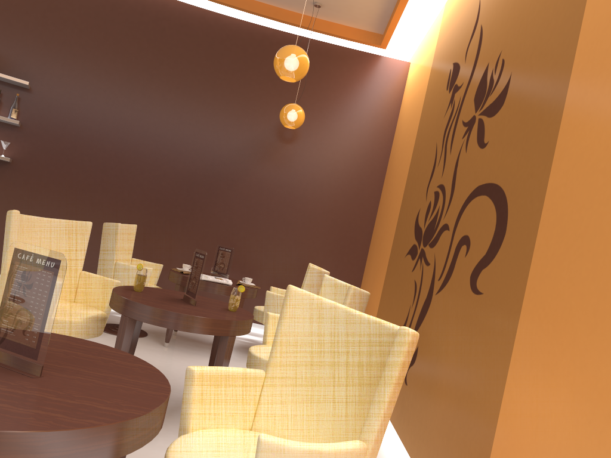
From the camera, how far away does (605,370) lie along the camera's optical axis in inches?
59.5

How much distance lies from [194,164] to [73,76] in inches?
67.2

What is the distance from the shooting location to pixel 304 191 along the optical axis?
22.1ft

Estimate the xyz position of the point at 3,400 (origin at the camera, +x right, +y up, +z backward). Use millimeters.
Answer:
(-695, -394, -1216)

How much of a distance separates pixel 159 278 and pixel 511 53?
4904mm

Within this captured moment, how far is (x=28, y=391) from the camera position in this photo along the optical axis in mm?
1302

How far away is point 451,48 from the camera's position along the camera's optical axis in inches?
179

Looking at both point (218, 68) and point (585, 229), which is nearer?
point (585, 229)

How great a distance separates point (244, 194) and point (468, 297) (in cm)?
431

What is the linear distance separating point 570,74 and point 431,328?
1713mm

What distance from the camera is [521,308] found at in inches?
83.5

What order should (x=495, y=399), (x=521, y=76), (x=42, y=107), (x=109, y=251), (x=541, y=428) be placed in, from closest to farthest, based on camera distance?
(x=541, y=428) < (x=495, y=399) < (x=521, y=76) < (x=109, y=251) < (x=42, y=107)

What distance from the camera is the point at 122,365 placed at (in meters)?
1.69

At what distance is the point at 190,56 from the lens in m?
6.57

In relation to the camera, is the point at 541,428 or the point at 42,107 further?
the point at 42,107

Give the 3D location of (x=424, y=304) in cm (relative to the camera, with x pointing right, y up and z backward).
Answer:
(80, -51, -357)

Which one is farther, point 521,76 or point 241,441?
point 521,76

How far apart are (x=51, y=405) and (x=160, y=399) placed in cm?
29

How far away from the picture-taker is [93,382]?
1.47m

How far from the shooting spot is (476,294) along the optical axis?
2652 millimetres

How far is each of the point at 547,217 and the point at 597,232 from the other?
373mm

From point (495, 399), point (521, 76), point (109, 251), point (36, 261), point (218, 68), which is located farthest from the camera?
point (218, 68)

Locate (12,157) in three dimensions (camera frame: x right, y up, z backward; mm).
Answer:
(-3331, 818, -6022)
